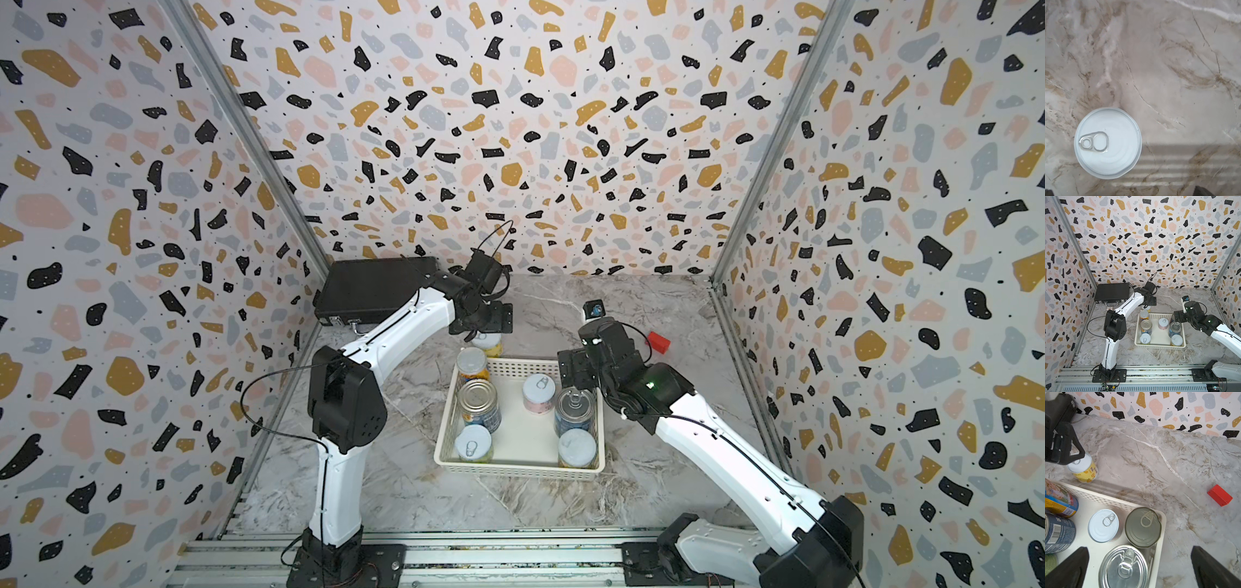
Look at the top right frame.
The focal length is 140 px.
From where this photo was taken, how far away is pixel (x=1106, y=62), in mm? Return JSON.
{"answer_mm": 221}
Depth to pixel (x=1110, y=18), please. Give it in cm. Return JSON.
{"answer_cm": 22.8}
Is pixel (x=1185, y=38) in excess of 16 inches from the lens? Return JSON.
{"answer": false}
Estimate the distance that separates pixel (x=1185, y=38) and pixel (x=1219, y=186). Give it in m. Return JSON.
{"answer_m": 0.227}
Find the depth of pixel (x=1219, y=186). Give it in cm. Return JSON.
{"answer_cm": 23.8}
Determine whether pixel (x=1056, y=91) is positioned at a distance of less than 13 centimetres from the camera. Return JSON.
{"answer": false}
